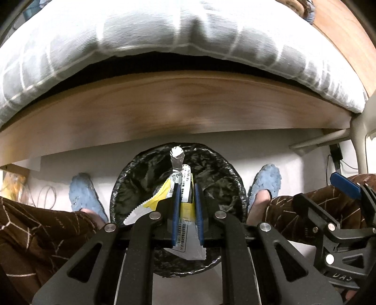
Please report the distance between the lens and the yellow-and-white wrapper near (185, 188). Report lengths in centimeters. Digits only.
11
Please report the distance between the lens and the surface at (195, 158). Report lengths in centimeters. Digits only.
31
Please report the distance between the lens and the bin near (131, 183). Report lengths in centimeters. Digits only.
29
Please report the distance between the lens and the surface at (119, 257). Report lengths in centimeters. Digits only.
5
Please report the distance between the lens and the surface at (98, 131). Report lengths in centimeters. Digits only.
21
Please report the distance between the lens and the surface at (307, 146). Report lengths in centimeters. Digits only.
66
